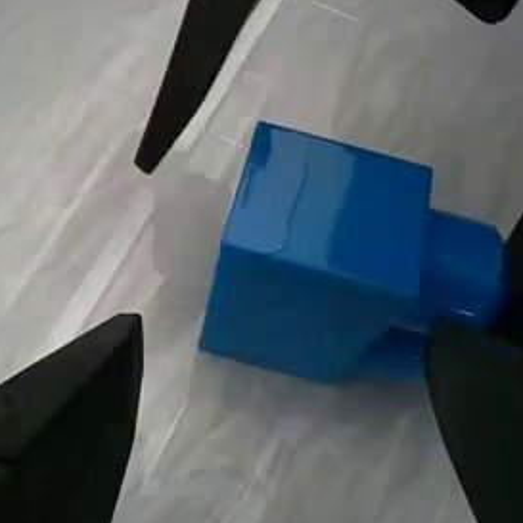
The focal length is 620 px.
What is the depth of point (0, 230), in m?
0.181
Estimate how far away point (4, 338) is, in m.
0.167
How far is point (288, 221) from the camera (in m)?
0.115
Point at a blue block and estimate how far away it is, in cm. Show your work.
Location: (351, 263)
Endpoints: (225, 234), (497, 308)
Apparent size = √((497 - 225)² + (308 - 234)²) = 282 px
Physical size ≈ 5.6 cm
Depth = focal length · physical size / apparent size = 620 · 5.6 / 282 = 12.3 cm
